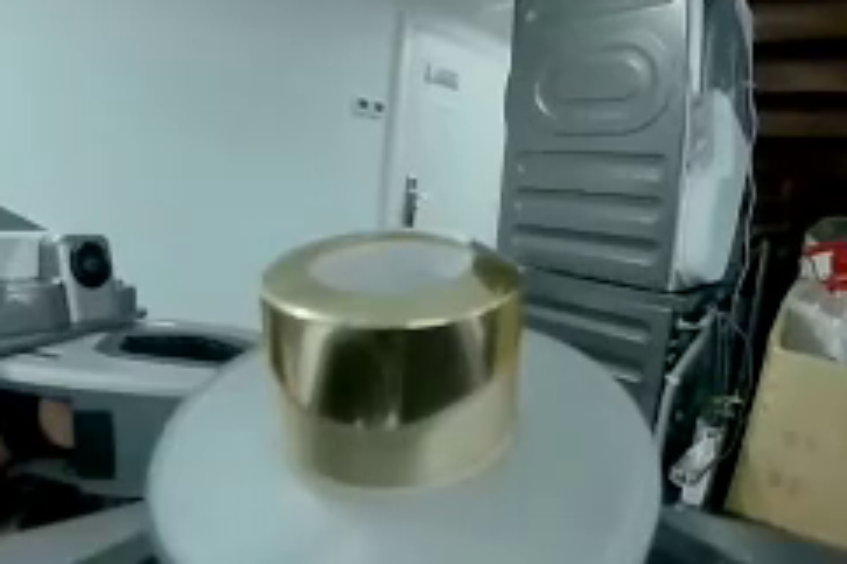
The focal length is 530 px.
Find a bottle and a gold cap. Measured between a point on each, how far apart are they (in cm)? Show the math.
Bottle: pixel (400, 541), depth ~ 5.2 cm
Gold cap: pixel (390, 352), depth ~ 4.9 cm
Difference across the image ~ 2.1 cm
Depth difference = 5.2 - 4.9 = 0.3 cm
Distance = sqrt(difference across the image**2 + depth difference**2) = sqrt(2.1**2 + 0.3**2) = 2.1 cm
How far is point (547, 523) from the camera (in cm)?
5.6
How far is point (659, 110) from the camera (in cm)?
108.6
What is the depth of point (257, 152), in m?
2.409
